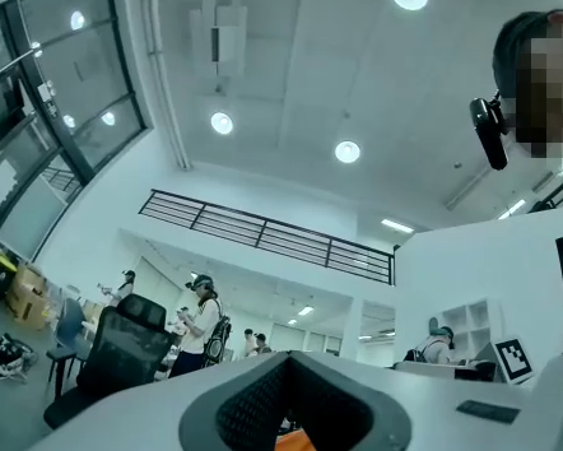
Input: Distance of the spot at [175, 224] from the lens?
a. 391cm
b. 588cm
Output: a. 391cm
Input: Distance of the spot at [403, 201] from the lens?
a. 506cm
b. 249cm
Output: a. 506cm
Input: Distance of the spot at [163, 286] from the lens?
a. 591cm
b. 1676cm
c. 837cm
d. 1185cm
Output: a. 591cm
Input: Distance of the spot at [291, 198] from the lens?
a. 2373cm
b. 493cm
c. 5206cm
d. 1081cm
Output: b. 493cm
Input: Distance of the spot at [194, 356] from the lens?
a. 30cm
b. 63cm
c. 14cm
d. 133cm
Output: d. 133cm
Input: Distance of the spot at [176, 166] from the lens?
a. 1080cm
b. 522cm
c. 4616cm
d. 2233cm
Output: b. 522cm
